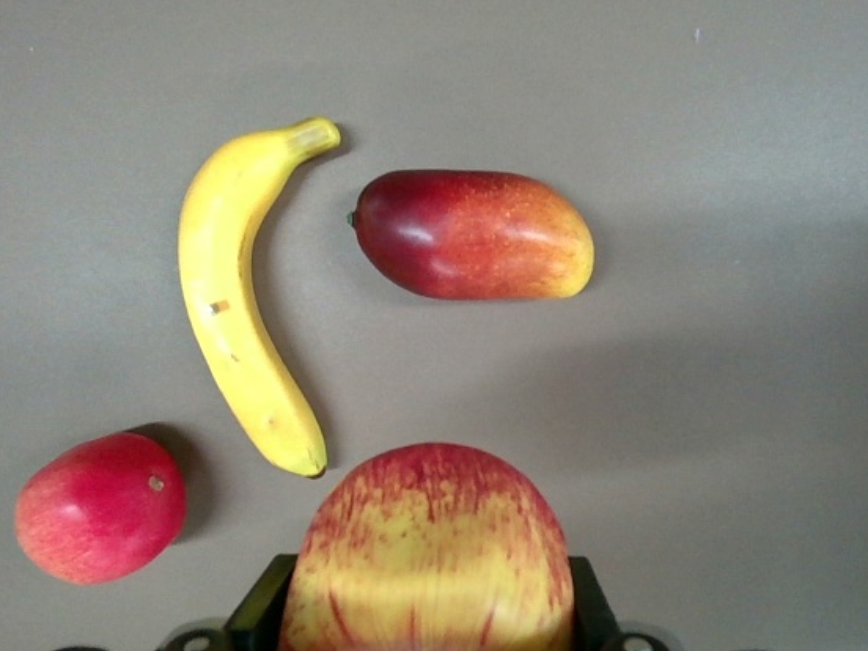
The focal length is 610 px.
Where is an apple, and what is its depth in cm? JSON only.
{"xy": [426, 631], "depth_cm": 11.2}
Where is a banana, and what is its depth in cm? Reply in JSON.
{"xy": [231, 195], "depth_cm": 30.2}
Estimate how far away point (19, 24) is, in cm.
31.5
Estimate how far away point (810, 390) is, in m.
0.356
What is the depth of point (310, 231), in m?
0.338
